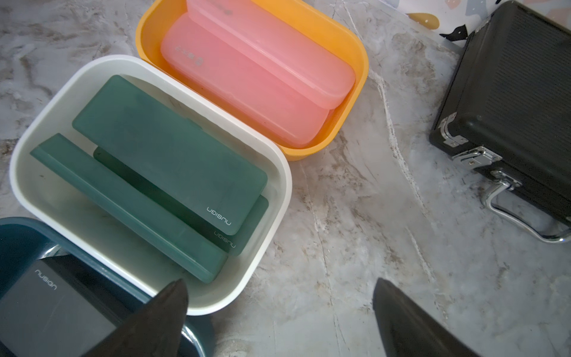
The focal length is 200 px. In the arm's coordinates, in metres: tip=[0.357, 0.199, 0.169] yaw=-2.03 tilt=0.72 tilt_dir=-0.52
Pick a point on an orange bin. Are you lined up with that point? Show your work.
Orange bin: pixel (324, 30)
Going straight down, the gripper lands at: (275, 255)
Gap right in the picture ~ 0.055 m
Gap up in the picture ~ 0.247 m
Picture right, in the arm's axes = (cos(yaw), sin(yaw)) = (cos(-2.03), sin(-2.03)) = (-0.443, -0.896)
Picture up, in the arm's axes = (-sin(yaw), cos(yaw)) = (0.896, -0.443)
Move = gap right * picture right + gap up * picture up = 0.055 * (-0.443, -0.896) + 0.247 * (0.896, -0.443) = (0.197, -0.159) m
Target = tip + move = (0.357, 0.199) + (0.197, -0.159) = (0.554, 0.040) m
Distance to move = sqrt(0.197**2 + (-0.159)**2) = 0.253 m
Lined up (within 0.02 m)? 0.253 >= 0.02, so no
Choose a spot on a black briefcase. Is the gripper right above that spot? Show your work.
Black briefcase: pixel (502, 128)
Going straight down, the gripper lands at: (275, 255)
Gap right in the picture ~ 0.252 m
Gap up in the picture ~ 0.131 m
Picture right, in the arm's axes = (cos(yaw), sin(yaw)) = (cos(-2.03), sin(-2.03)) = (-0.443, -0.896)
Picture up, in the arm's axes = (-sin(yaw), cos(yaw)) = (0.896, -0.443)
Move = gap right * picture right + gap up * picture up = 0.252 * (-0.443, -0.896) + 0.131 * (0.896, -0.443) = (0.006, -0.284) m
Target = tip + move = (0.357, 0.199) + (0.006, -0.284) = (0.363, -0.085) m
Distance to move = sqrt(0.006**2 + (-0.284)**2) = 0.284 m
Lined up (within 0.02 m)? 0.284 >= 0.02, so no
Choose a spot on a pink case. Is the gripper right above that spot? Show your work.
Pink case: pixel (262, 37)
Going straight down, the gripper lands at: (275, 255)
Gap right in the picture ~ -0.018 m
Gap up in the picture ~ 0.221 m
Picture right, in the arm's axes = (cos(yaw), sin(yaw)) = (cos(-2.03), sin(-2.03)) = (-0.443, -0.896)
Picture up, in the arm's axes = (-sin(yaw), cos(yaw)) = (0.896, -0.443)
Move = gap right * picture right + gap up * picture up = -0.018 * (-0.443, -0.896) + 0.221 * (0.896, -0.443) = (0.206, -0.082) m
Target = tip + move = (0.357, 0.199) + (0.206, -0.082) = (0.563, 0.117) m
Distance to move = sqrt(0.206**2 + (-0.082)**2) = 0.222 m
Lined up (within 0.02 m)? 0.222 >= 0.02, so no
